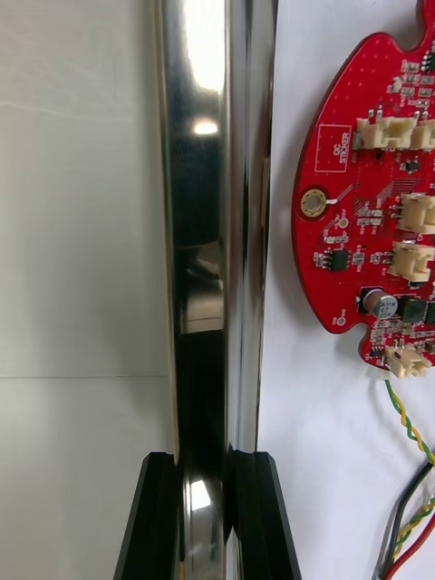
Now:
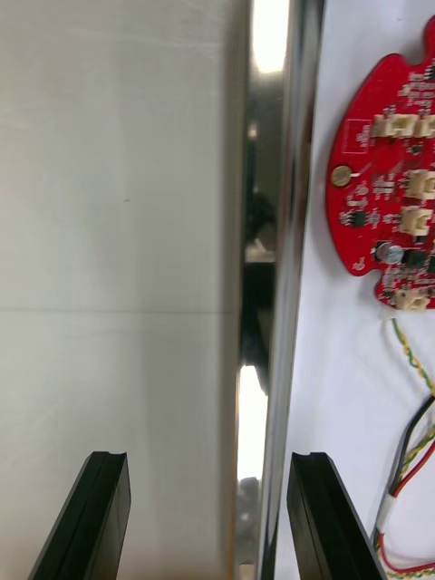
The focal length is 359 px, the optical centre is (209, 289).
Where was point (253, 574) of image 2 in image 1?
out of view
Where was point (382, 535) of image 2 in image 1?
out of view
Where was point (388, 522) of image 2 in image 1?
out of view
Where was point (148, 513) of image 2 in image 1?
out of view
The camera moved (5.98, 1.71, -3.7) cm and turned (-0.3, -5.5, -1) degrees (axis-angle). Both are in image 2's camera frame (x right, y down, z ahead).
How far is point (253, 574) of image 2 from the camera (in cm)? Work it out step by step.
In image 1: out of view, so can't triangulate
Depth by eye ≈ 19.5 cm
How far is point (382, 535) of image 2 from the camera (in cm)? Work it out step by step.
In image 1: out of view, so can't triangulate
Depth by eye ≈ 18.4 cm
